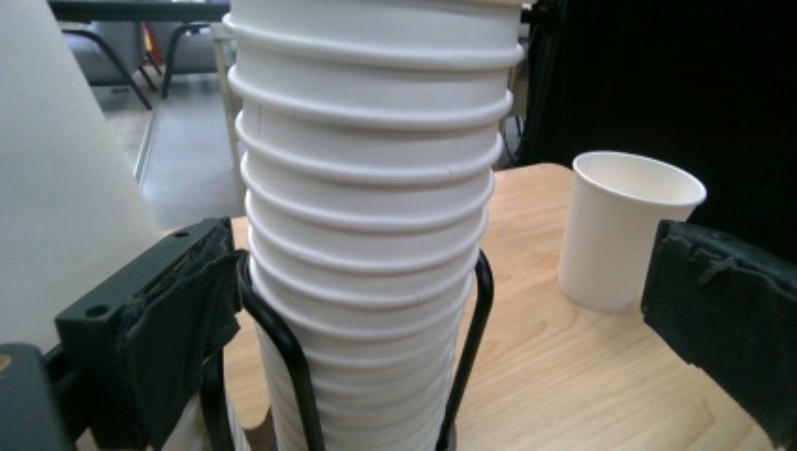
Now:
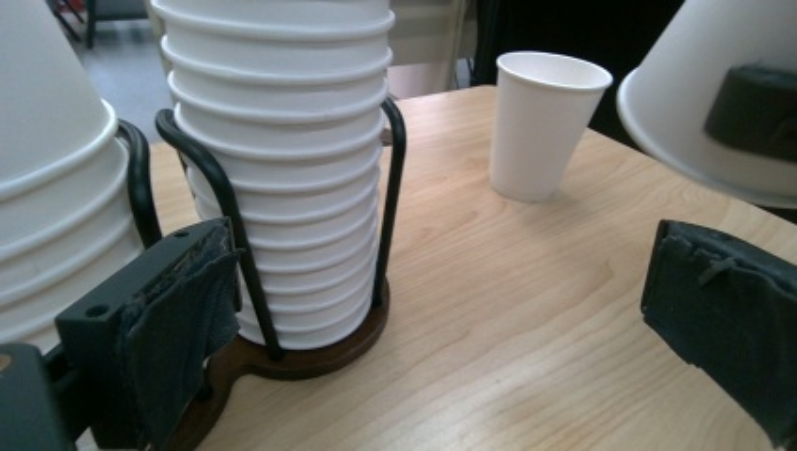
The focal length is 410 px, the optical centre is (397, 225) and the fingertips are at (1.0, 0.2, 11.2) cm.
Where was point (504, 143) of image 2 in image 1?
[577, 251]
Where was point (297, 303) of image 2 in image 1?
out of view
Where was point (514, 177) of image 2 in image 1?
[587, 286]
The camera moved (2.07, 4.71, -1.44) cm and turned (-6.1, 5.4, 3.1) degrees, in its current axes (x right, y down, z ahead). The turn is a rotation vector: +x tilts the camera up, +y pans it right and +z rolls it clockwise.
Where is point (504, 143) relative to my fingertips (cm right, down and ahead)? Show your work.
Same point in image 1: (577, 251)
Lens distortion: small
With the camera's turn undone = (577, 251) rotated by (6.1, -5.4, -3.1) degrees = (533, 199)
Parallax in y = 199 - 143 = 56 px
Pixels from centre = 199 - 225 = -26 px
Depth = (focal length * move down - pixels from centre * move ahead) / parallax = (410 * 4.71 - (-26) * (-1.44)) / 56 = (1931.1 - 37.44) / 56 = 1893.66 / 56 = 33.8 cm
Right of the camera = (x - centre x) * depth / focal length = (504 - 397) * 33.8 / 410 = 8.8 cm
Down from the camera = (y - centre y) * depth / focal length = (143 - 225) * 33.8 / 410 = -6.8 cm
From the fingertips = (right, down, depth) - fingertips = (8.8, -6.8, 33.8) - (1.0, 0.2, 11.2) = (7.8, -7.0, 22.6) cm
Between the fingers? no
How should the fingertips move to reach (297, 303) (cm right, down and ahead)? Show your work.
Same point in image 1: out of view, so can't triangulate
Depth by eye ~ 19.7 cm
Right of the camera = (x - centre x) * depth / focal length = (297 - 397) * 19.7 / 410 = -4.8 cm
Down from the camera = (y - centre y) * depth / focal length = (303 - 225) * 19.7 / 410 = 3.7 cm
From the fingertips = (right, down, depth) - fingertips = (-4.8, 3.7, 19.7) - (1.0, 0.2, 11.2) = (-5.8, 3.5, 8.5) cm
Between the fingers? no
